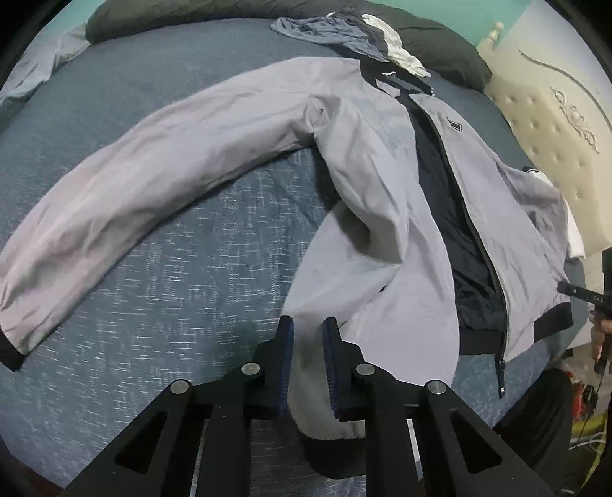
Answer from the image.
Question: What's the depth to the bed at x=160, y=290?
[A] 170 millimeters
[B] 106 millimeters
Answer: A

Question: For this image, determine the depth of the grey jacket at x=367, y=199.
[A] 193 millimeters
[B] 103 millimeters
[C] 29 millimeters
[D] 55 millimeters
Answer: A

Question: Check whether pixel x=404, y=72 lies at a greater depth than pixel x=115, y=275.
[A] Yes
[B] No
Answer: A

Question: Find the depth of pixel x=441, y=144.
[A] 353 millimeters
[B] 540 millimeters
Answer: A

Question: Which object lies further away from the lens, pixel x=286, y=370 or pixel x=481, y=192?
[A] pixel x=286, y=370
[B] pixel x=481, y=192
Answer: B

